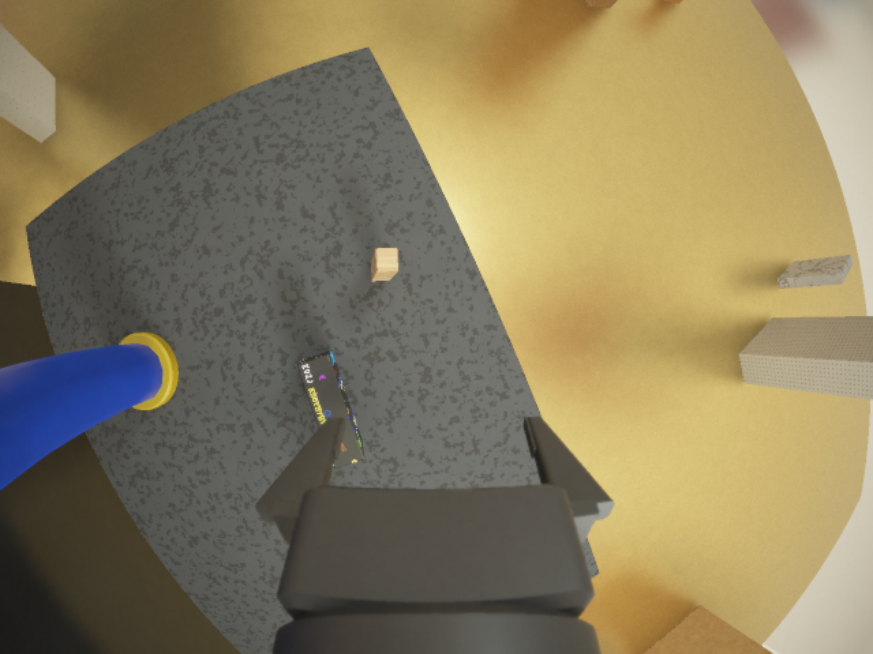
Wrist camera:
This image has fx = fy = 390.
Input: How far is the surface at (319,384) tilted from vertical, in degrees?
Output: 90
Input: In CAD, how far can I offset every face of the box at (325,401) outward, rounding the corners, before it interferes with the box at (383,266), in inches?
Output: 3.5
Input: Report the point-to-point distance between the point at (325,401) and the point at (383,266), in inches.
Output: 5.4
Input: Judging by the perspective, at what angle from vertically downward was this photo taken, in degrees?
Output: 13
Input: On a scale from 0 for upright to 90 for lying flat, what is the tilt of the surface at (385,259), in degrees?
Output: 90
